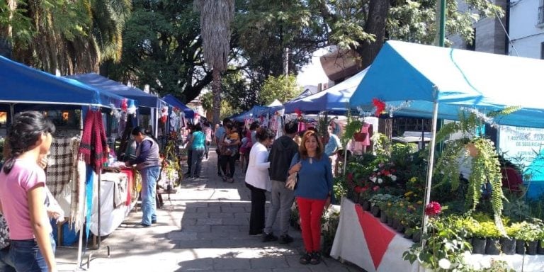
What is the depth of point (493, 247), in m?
3.756
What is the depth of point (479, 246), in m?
3.729
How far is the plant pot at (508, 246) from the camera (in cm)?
379.3
